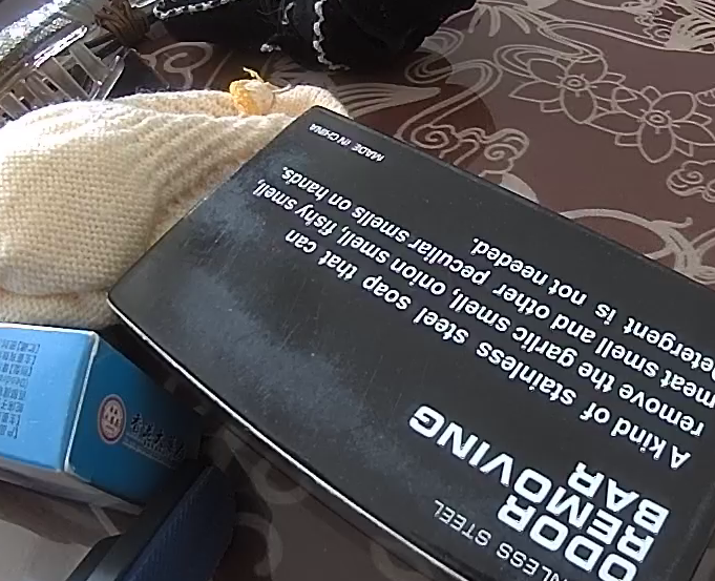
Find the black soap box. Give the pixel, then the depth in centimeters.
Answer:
(471, 390), 8.8 centimeters

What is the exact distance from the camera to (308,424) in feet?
0.30

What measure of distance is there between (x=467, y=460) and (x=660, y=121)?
0.409ft

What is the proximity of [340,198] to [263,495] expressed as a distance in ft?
0.19

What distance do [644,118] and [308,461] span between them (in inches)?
5.27

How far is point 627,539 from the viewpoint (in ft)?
0.24

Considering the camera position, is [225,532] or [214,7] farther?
[214,7]

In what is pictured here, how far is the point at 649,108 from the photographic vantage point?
0.16 metres

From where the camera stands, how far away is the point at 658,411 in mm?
81

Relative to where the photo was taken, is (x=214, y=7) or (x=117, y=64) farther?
(x=214, y=7)

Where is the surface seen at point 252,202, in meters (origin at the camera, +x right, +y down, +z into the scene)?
(-0.019, -0.016, 0.116)

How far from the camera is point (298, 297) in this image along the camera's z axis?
0.10 meters

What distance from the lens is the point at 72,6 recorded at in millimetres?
143

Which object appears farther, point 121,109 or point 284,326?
point 121,109

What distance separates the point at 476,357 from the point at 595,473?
24 millimetres

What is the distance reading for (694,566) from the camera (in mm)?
69

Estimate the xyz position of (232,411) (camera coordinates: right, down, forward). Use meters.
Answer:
(-0.019, 0.018, 0.094)

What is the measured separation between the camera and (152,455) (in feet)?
0.35
